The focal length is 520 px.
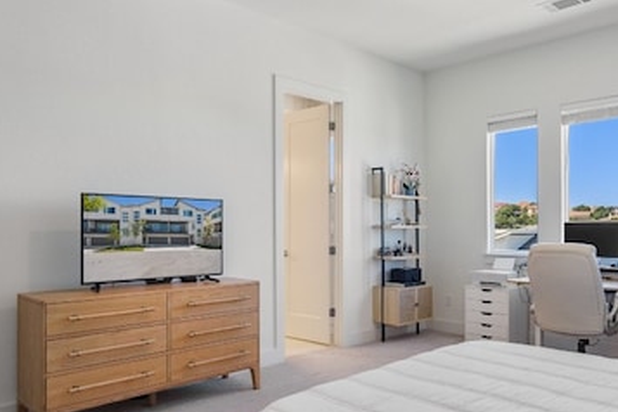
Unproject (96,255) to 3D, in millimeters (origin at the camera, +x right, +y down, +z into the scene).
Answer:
(-1250, 304, 3318)

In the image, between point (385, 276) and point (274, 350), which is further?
point (385, 276)

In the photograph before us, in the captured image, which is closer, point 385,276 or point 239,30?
point 239,30

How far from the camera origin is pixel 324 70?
5.05 metres

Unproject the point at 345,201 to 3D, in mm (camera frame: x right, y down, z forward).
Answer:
(386, -36, 5189)

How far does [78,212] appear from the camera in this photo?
142 inches

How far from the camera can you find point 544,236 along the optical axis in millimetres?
4802

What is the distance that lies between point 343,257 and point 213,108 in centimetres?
188

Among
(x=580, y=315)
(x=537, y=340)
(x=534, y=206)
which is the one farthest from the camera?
(x=534, y=206)

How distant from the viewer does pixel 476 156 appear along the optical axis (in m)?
5.50

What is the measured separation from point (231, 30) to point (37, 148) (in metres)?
1.75

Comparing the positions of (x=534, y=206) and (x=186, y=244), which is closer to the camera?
(x=186, y=244)

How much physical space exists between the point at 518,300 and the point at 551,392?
111 inches

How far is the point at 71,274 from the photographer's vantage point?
359 centimetres

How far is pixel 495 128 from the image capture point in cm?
536

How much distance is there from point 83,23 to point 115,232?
4.60 ft

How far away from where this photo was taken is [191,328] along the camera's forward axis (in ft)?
11.5

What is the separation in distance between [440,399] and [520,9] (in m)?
3.51

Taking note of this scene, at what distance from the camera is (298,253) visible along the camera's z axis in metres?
5.53

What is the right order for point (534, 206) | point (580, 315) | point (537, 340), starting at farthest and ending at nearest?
point (534, 206) → point (537, 340) → point (580, 315)

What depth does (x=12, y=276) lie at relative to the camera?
3359 mm

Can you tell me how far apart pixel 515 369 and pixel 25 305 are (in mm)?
2700

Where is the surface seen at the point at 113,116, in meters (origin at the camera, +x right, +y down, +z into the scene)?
(-1.30, -0.60, 3.79)
